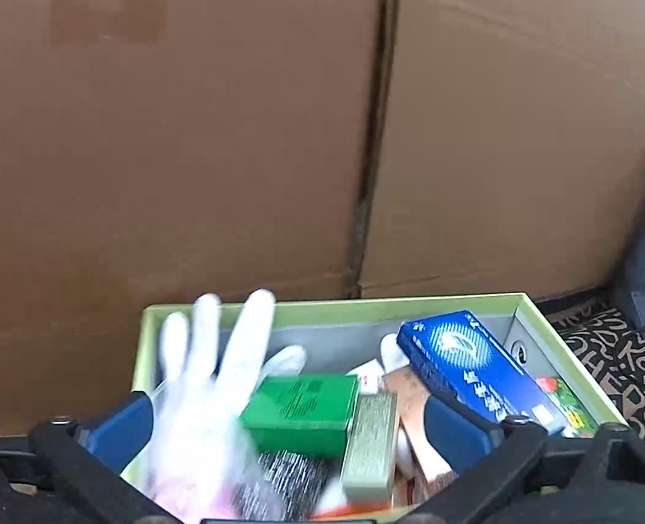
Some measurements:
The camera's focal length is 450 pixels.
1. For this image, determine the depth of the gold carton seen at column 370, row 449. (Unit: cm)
22.1
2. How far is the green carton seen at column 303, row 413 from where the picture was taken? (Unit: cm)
23.0
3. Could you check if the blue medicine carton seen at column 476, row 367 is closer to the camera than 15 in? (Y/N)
Y
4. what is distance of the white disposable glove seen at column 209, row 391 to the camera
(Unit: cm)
23.4
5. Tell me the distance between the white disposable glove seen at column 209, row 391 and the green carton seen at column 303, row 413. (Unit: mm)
53
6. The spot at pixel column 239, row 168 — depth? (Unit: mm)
267
